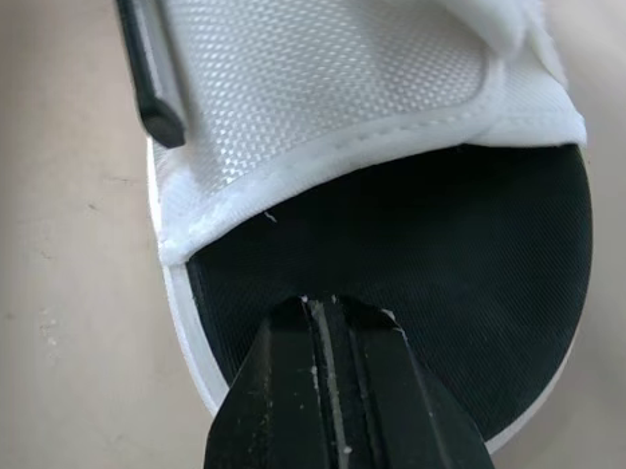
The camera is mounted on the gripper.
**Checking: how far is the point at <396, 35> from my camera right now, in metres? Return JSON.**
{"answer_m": 0.095}

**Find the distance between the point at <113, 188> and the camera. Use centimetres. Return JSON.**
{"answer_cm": 13.5}

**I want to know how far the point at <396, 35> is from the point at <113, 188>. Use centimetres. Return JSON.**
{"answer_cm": 8.2}

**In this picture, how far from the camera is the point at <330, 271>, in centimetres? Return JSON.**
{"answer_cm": 10.0}

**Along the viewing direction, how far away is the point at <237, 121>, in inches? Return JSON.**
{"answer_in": 3.6}

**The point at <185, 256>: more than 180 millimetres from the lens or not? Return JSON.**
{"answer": false}

